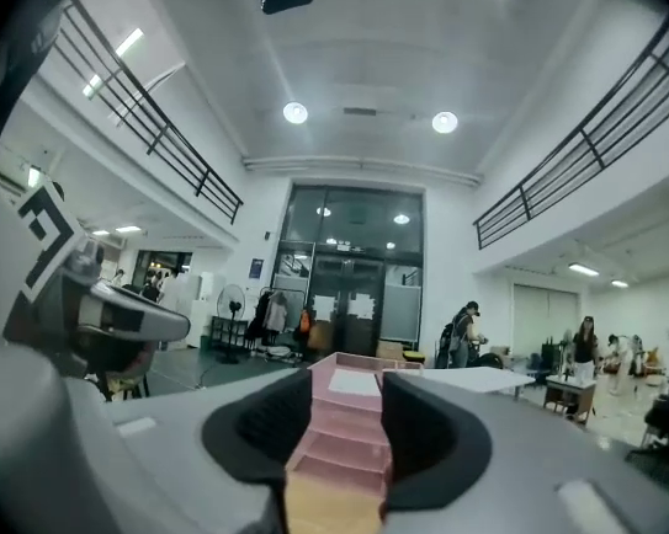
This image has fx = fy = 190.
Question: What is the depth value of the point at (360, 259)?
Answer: 4.23 m

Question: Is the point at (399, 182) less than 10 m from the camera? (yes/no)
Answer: yes

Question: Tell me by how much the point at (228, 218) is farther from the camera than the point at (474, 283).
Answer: 0.67 m

